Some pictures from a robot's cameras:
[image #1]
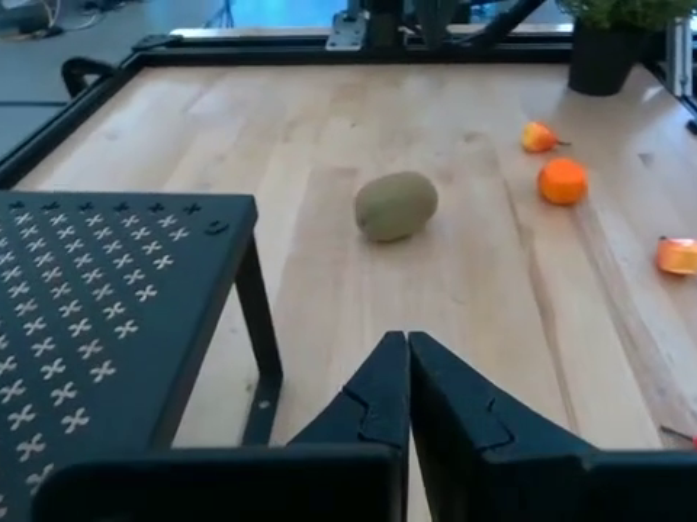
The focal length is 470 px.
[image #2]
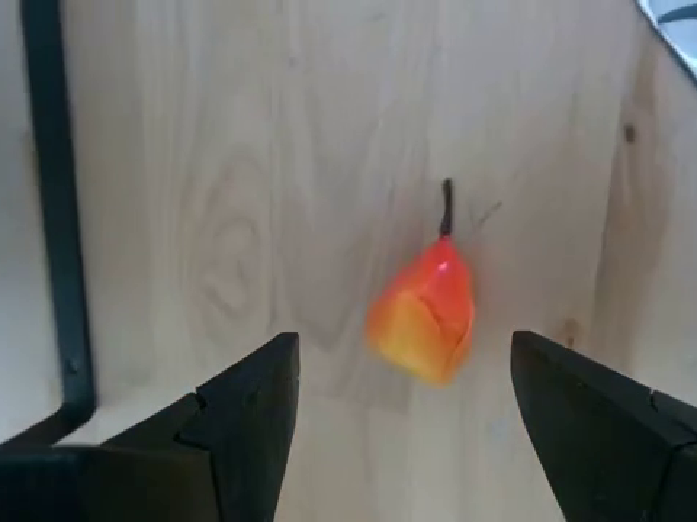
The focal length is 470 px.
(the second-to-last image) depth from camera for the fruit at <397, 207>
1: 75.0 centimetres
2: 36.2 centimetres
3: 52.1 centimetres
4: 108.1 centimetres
2
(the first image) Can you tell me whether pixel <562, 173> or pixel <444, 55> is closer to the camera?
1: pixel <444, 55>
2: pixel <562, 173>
2
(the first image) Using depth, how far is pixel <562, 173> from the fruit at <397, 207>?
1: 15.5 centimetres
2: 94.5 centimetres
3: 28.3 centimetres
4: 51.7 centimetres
1
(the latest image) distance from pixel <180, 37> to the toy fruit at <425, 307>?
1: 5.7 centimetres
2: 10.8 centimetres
2
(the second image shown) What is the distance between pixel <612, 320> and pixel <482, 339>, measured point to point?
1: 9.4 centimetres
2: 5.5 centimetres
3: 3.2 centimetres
3
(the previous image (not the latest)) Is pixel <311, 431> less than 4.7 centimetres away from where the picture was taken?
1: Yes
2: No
2
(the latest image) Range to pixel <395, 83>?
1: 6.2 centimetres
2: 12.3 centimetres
2
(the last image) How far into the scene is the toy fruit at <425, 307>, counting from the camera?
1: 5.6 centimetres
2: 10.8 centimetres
2
